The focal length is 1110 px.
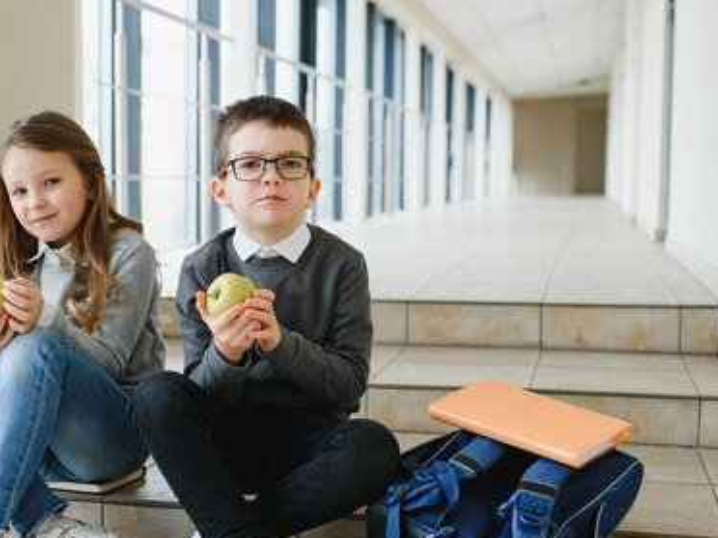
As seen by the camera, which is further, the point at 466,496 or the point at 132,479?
the point at 132,479

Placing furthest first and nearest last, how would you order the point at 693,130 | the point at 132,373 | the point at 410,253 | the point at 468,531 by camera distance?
the point at 410,253 > the point at 693,130 > the point at 132,373 > the point at 468,531

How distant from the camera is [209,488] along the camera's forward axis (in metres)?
1.69

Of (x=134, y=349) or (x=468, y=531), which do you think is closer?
(x=468, y=531)

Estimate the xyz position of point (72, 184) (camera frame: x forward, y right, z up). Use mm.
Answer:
(1940, -502, 149)

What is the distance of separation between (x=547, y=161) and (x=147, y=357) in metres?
22.5

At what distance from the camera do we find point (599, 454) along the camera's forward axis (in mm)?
1758

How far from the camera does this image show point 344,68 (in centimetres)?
859

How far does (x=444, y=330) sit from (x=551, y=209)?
28.9 ft

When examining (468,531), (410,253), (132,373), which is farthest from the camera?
(410,253)

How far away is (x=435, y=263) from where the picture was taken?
466cm

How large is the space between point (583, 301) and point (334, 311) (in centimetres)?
150

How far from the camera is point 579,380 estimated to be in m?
2.69

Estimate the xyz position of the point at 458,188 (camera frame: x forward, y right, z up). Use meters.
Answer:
(15.51, 1.37, 1.12)

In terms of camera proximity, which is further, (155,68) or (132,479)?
(155,68)

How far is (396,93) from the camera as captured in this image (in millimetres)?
10856

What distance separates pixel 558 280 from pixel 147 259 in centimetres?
216

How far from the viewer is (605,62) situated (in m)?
19.2

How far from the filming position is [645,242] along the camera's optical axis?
20.2 ft

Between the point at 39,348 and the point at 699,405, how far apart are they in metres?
1.47

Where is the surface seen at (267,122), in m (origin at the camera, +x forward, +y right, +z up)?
(1.80, -0.15, 0.24)

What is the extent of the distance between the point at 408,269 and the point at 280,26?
331 cm

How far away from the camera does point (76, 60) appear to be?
11.2 ft
